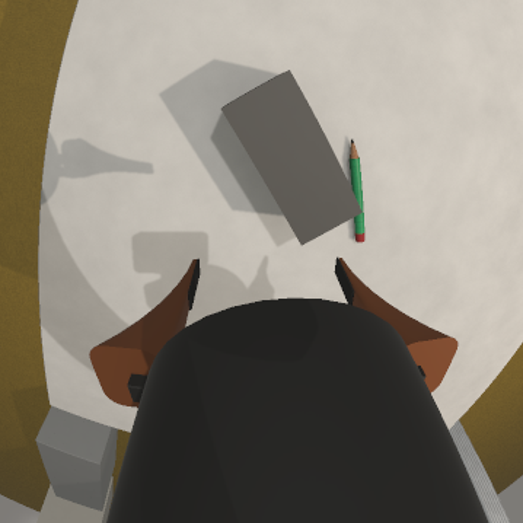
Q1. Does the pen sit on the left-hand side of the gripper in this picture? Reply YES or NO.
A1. NO

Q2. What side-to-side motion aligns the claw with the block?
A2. right: 2.1 centimetres

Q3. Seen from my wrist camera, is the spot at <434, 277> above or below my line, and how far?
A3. down: 10.2 centimetres

